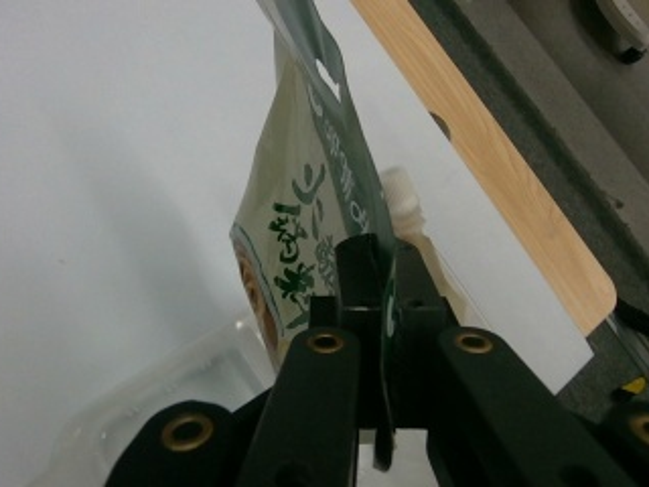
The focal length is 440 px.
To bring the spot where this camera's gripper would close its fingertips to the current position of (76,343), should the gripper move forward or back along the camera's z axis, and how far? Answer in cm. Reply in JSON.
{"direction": "forward", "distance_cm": 16.6}

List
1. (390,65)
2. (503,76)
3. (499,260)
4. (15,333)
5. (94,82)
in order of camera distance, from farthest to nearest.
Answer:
(503,76), (390,65), (499,260), (94,82), (15,333)

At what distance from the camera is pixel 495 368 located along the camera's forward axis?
64 mm

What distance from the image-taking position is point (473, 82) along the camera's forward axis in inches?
51.31

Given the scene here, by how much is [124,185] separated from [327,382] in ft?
0.984

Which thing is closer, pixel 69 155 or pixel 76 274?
pixel 76 274

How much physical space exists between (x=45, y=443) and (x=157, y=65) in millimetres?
278

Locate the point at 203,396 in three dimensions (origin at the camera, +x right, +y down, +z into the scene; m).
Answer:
(-0.079, 0.100, 0.289)

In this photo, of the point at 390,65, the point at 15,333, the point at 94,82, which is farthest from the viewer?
the point at 390,65

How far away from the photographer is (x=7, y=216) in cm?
29.1

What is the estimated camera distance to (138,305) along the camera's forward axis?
0.296m

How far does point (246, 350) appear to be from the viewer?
1.002 ft

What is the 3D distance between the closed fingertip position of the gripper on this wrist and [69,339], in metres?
0.244

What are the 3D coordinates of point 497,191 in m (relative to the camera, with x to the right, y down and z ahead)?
(0.173, -0.052, 0.436)

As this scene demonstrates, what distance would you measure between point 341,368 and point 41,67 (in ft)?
1.214

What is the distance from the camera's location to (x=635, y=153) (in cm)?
139.9

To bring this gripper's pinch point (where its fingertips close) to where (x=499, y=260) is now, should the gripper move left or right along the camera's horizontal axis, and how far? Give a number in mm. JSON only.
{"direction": "right", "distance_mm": 145}

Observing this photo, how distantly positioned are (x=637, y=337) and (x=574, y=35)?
1.037 m

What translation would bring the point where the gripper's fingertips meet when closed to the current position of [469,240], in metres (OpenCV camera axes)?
(0.116, -0.009, 0.272)

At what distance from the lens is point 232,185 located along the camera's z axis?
0.341 meters

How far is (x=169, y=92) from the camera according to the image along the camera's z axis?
351 millimetres

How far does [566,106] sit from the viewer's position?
1.376 m

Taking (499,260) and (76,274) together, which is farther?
(499,260)

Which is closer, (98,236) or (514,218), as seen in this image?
(98,236)

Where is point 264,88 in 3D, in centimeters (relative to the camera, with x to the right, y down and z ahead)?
(-5.1, -13.2, 37.6)

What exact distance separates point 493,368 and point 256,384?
10.20 inches

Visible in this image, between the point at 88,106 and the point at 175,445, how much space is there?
0.340m
